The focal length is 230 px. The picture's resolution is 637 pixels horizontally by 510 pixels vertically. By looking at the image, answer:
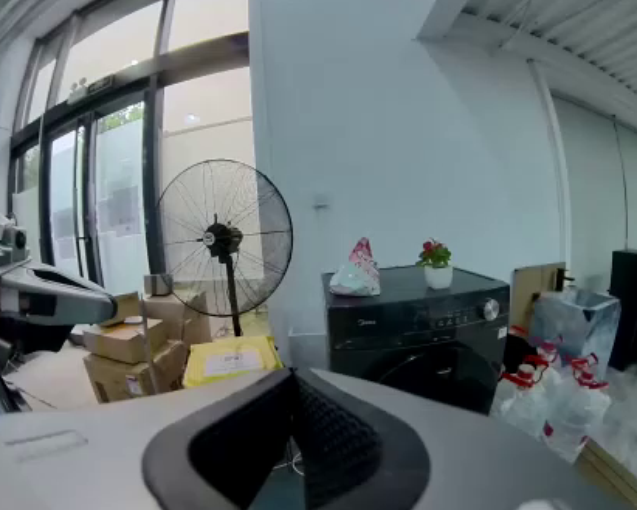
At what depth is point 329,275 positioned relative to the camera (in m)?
1.073

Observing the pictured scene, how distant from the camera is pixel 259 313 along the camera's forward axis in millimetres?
2069

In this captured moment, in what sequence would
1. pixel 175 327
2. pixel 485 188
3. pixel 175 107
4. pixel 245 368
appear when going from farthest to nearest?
pixel 175 107, pixel 485 188, pixel 175 327, pixel 245 368

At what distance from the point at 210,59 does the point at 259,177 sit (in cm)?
134.2

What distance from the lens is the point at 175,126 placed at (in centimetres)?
157.5

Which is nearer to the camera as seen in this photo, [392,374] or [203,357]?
[392,374]

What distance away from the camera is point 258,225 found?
4.287 feet

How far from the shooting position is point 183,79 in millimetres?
1517

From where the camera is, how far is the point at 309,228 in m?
1.359

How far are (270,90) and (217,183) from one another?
715 mm

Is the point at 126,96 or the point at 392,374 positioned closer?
the point at 392,374

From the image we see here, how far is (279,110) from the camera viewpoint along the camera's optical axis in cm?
127.1

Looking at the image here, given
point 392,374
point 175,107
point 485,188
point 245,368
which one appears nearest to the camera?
point 392,374

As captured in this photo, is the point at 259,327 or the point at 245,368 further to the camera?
the point at 259,327

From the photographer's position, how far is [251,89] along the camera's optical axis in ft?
4.046

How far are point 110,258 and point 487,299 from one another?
8.559ft

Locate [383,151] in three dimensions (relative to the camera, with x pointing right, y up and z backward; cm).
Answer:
(39.0, 61.0, -130.2)

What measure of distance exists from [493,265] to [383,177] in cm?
94.5

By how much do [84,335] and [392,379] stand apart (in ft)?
5.000

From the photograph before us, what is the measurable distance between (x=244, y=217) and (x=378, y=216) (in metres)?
0.779

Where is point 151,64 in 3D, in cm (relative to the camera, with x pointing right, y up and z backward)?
(-139.2, 165.3, -136.7)

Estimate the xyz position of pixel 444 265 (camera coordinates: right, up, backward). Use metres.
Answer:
(0.385, -0.033, -0.677)

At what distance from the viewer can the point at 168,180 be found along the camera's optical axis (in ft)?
5.329
